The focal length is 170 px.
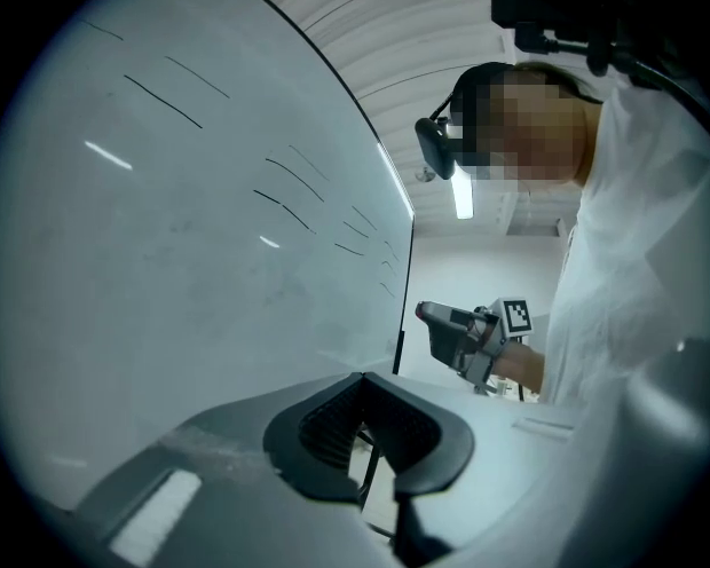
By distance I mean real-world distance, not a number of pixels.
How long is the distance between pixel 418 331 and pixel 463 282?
39.38 inches

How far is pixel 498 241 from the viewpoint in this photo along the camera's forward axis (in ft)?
7.308

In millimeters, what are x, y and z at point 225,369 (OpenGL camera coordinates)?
(-156, -104, -167)

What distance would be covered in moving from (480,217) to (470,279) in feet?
3.259

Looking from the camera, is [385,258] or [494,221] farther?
[494,221]

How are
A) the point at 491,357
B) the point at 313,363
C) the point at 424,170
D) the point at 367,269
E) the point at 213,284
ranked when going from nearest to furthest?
the point at 213,284, the point at 491,357, the point at 313,363, the point at 367,269, the point at 424,170

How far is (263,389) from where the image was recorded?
20.9cm

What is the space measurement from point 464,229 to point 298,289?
3.113m

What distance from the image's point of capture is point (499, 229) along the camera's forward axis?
2.225 m

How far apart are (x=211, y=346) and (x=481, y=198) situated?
2849mm

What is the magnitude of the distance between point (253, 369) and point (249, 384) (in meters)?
0.022

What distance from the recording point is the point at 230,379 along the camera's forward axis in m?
0.171

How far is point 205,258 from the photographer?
0.501 ft

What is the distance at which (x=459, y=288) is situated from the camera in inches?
92.60

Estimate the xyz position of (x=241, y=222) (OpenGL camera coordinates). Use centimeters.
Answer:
(-14.1, 7.5, -18.4)

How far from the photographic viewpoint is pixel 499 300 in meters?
0.235

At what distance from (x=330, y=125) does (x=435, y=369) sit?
2.658m

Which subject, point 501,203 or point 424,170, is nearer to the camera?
point 424,170

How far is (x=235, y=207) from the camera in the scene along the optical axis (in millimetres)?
175

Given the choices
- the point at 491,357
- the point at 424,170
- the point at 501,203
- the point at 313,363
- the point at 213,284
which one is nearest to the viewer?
the point at 213,284

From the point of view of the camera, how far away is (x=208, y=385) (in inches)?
5.83

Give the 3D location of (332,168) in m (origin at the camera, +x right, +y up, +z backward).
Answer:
(-0.046, 0.239, -0.316)

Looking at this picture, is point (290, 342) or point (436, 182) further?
point (436, 182)
